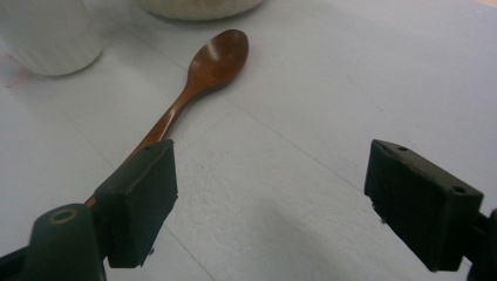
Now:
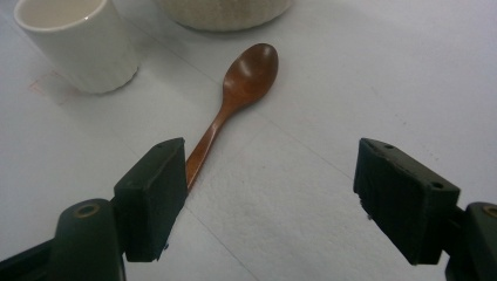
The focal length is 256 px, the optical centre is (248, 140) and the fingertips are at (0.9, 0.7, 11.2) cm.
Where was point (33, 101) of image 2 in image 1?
out of view
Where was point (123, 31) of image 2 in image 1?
[84, 11]
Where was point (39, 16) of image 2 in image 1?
out of view
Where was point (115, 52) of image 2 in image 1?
[71, 28]
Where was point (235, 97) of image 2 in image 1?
[200, 80]
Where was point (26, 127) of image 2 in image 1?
out of view
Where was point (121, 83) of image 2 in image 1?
[79, 66]
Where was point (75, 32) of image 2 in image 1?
out of view
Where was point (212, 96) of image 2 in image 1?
[177, 81]
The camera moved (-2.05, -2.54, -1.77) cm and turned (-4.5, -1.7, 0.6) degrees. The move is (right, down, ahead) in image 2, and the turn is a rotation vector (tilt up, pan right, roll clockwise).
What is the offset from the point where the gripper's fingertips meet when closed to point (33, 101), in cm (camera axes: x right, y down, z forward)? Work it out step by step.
In image 1: out of view, so can't triangulate
Depth by eye ≈ 22.3 cm
Right of the camera ≈ -18.9 cm
Down from the camera ≈ -3.4 cm
From the fingertips = (right, down, depth) - fingertips = (-18.9, -3.4, 22.3) - (0.9, 0.7, 11.2) = (-19.8, -4.1, 11.1) cm
Would closing now pinch that exact spot? no
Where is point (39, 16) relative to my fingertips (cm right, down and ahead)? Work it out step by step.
In image 1: out of view, so can't triangulate
Depth by eye ≈ 19.1 cm
Right of the camera = (x - centre x) × depth / focal length = (39 - 248) × 19.1 / 256 = -15.6 cm
Down from the camera = (y - centre y) × depth / focal length = (16 - 140) × 19.1 / 256 = -9.3 cm
From the fingertips = (right, down, depth) - fingertips = (-15.6, -9.3, 19.1) - (0.9, 0.7, 11.2) = (-16.5, -10.0, 7.9) cm
Would closing now pinch that exact spot? no
